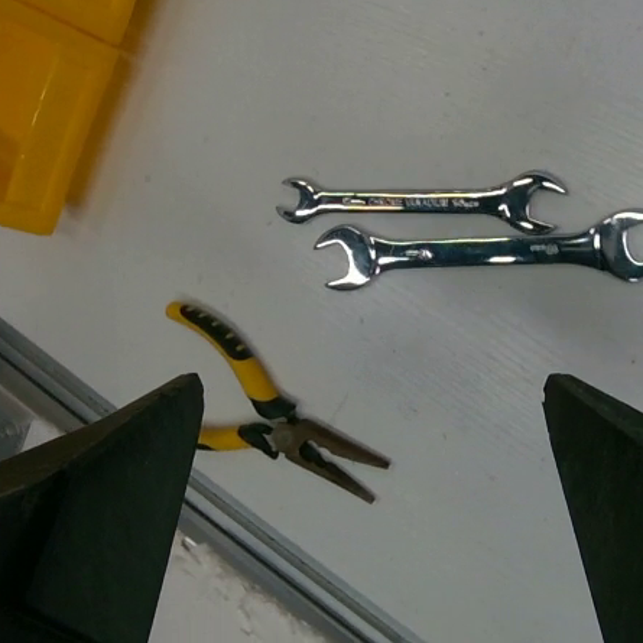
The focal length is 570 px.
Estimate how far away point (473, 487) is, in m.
0.296
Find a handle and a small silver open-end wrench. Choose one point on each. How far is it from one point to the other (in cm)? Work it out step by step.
Handle: pixel (270, 403), depth ≈ 31.9 cm
Small silver open-end wrench: pixel (507, 201), depth ≈ 27.1 cm
Difference across the image ≈ 16.1 cm
Depth difference = 31.9 - 27.1 = 4.8 cm
Distance = √(difference across the image² + depth difference²) = √(16.1² + 4.8²) = 16.8 cm
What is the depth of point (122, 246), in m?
0.351
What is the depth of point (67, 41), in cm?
28.9
